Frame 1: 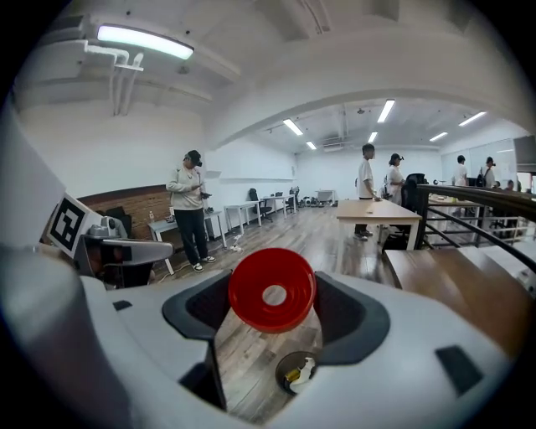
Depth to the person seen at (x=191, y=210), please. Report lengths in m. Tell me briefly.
Close to 1.62 m.

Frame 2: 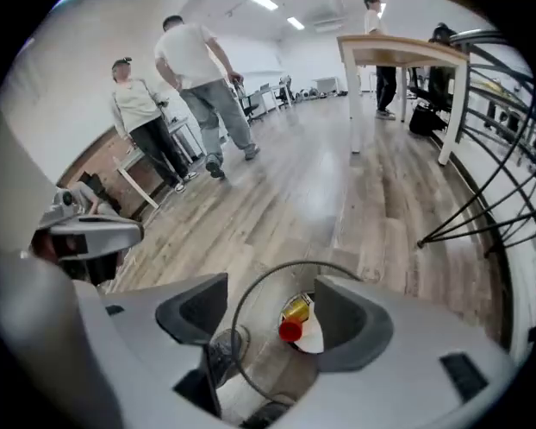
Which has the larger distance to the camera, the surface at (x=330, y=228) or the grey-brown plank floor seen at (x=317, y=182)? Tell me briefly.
The grey-brown plank floor seen at (x=317, y=182) is more distant.

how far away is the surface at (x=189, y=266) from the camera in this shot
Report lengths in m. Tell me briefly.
Roughly 0.64 m.

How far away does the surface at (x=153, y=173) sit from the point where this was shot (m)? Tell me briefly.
It's about 1.82 m away.

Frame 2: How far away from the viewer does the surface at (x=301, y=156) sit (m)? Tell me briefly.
The surface at (x=301, y=156) sits about 1.00 m away.

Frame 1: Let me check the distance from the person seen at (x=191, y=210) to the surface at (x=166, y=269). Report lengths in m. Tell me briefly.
It comes to 1.11 m.

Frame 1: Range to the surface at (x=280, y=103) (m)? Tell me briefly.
The camera is 1.46 m from the surface at (x=280, y=103).

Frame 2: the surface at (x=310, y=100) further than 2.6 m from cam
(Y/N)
Y

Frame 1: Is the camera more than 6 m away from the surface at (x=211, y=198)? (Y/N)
N

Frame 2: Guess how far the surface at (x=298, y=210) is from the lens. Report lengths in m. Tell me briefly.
The camera is 0.64 m from the surface at (x=298, y=210).

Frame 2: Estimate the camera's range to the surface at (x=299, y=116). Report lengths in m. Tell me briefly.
Looks like 2.10 m.

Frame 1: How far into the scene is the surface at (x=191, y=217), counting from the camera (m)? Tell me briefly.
Maybe 1.63 m.

